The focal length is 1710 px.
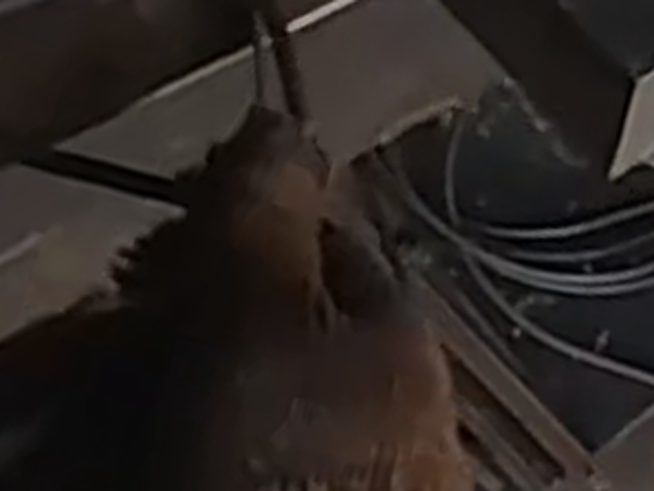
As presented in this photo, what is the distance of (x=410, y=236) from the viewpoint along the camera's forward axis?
1030 millimetres

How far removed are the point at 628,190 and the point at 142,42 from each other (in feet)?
2.293

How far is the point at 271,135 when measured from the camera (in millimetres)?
395

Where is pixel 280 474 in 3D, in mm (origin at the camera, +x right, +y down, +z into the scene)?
(-9, 45, 343)

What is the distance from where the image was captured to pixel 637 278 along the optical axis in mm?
1045

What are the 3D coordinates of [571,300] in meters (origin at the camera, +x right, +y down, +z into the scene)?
(0.149, 0.033, 1.042)

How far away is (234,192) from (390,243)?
0.644 metres

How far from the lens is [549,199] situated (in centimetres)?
111.4

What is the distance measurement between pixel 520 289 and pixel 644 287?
75 mm

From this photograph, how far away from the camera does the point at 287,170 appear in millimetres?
398

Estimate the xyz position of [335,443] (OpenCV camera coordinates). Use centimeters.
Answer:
(0.2, 4.0, 35.0)

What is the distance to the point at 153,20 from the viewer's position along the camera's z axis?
0.446 metres

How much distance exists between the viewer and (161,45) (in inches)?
17.19

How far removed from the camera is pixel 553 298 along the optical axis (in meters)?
1.043

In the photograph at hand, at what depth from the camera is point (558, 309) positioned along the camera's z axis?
1041mm
